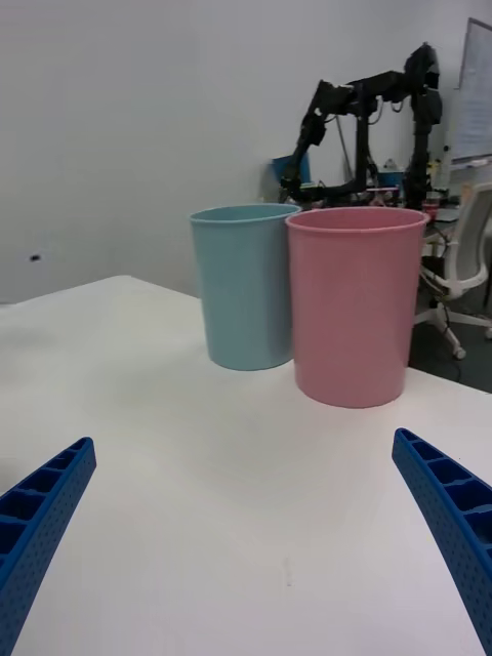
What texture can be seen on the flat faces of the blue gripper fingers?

A fine dotted or mesh-like texture

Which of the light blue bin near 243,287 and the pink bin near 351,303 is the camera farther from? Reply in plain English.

The light blue bin is deeper.

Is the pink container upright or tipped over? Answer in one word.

Upright

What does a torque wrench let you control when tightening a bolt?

How much turning force is applied

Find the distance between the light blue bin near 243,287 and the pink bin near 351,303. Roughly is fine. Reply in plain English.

It's about 16 centimeters.

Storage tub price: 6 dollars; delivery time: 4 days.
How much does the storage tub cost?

The storage tub costs 6 dollars.

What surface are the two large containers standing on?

They are standing on a smooth white tabletop.

